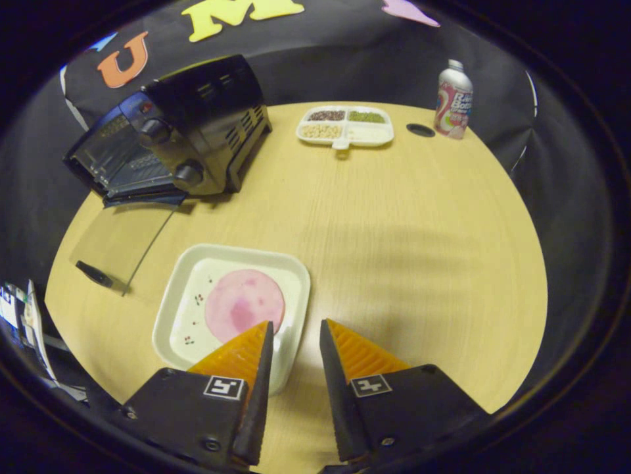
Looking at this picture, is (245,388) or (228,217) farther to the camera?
(228,217)

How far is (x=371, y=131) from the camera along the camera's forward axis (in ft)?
0.947

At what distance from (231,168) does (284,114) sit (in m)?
0.272

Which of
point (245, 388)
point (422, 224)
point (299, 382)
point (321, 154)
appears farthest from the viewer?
point (321, 154)

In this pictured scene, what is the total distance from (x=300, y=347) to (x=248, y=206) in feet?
0.630

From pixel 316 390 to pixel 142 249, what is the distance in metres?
0.310

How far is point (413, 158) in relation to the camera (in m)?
0.265

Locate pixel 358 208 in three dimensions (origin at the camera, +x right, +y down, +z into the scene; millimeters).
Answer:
(47, -35, 227)

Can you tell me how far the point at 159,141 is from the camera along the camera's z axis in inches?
5.70

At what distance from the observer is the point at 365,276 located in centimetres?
18.3

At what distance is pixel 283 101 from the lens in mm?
477

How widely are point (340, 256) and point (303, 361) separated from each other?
0.112 meters

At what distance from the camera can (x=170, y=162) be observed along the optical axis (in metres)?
0.184

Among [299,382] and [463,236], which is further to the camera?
[463,236]

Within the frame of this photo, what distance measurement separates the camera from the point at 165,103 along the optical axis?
0.118 m

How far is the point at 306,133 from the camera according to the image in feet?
1.010

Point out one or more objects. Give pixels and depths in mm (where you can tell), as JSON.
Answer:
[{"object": "white square plate", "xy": [237, 251], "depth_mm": 205}, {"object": "divided snack tray", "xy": [346, 124], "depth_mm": 307}, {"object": "bottle", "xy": [453, 99]}, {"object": "oven", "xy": [178, 131], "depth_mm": 147}]

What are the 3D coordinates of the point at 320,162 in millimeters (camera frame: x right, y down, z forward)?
(9, -117, 280)
